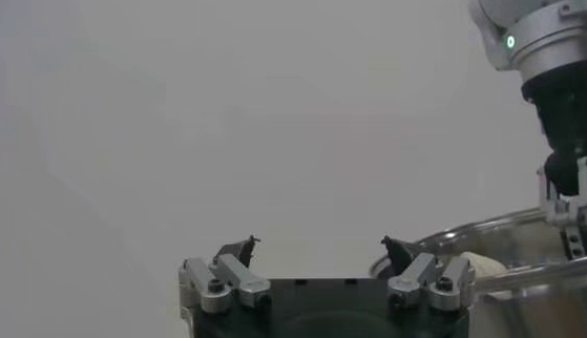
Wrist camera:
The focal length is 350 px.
**Question:** Range to pixel (229, 160)? (in mm)
**Answer:** In this image, the depth of pixel (229, 160) is roughly 567mm.

**Question:** Tell me the distance from the viewpoint to pixel (54, 271). (in mm)
**Answer:** Pixel (54, 271) has a depth from the camera of 517mm.

**Question:** Figure out the depth difference between pixel (482, 127) and the closer pixel (208, 29)
(in mm)
**Answer:** The distance from the camera to pixel (482, 127) exceeds that to pixel (208, 29) by 89mm.

**Question:** What's the straight distance from pixel (54, 271) over to pixel (448, 1)? (in mm)
**Answer:** As the crow flies, pixel (54, 271) to pixel (448, 1) is 827mm.

**Question:** Pixel (294, 197): less than 1000mm from camera? Write 1 for yes and 0 for no.
**Answer:** 1

**Question:** Depth comparison between pixel (28, 316) and pixel (448, 1): which is farther?
**Answer:** In terms of distance to the camera, between pixel (28, 316) and pixel (448, 1) the larger belongs to pixel (448, 1).

**Question:** I need the actual distance from pixel (294, 197) to pixel (208, 29), not the on-screen one. (in mm)
**Answer:** distance from pixel (294, 197) to pixel (208, 29) is roughly 313mm

